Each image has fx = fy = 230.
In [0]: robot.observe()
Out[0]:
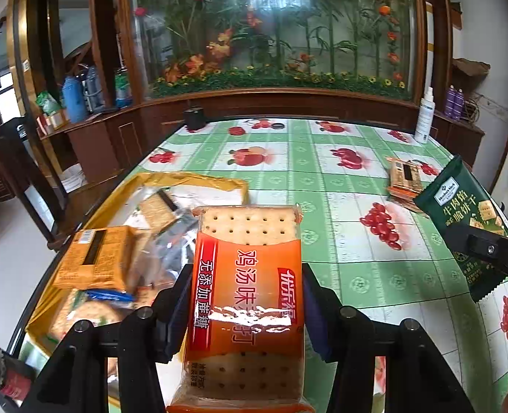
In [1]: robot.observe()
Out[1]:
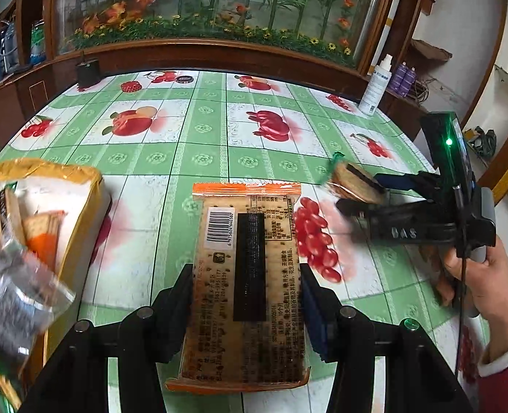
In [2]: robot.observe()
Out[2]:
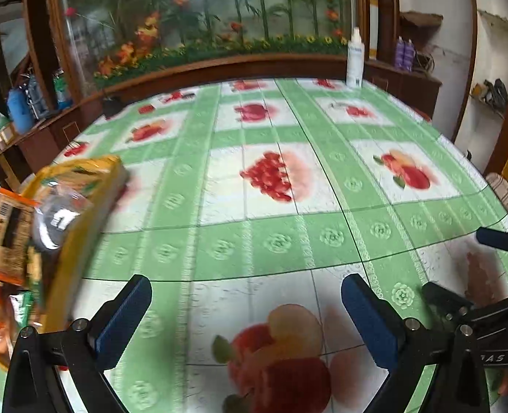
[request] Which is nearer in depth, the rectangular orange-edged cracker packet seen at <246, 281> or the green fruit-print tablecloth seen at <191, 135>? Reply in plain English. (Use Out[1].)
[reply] The rectangular orange-edged cracker packet is closer to the camera.
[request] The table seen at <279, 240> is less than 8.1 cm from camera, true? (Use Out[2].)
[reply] no
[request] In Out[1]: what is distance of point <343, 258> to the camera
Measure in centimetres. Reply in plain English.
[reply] Maybe 19.4 cm.
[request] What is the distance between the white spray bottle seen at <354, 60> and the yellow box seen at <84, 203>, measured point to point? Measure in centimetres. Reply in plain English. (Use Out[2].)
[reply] My estimate is 62.8 cm.
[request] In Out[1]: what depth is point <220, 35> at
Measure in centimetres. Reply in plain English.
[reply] 88.8 cm, roughly.
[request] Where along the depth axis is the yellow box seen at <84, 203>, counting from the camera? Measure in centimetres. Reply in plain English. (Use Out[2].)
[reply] Close to 16.9 cm.
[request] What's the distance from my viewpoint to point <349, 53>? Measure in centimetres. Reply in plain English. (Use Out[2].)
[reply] That's 44.6 cm.
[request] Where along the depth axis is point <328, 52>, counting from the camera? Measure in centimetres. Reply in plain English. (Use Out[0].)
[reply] It's roughly 104.0 cm from the lens.
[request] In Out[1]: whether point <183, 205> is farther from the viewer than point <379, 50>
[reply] no
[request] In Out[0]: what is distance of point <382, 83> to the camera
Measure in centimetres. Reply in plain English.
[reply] Somewhere near 107.1 cm.
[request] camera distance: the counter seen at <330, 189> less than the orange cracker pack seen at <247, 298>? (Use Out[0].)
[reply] no
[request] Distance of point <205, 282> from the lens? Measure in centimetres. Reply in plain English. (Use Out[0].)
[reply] The depth is 10.0 cm.
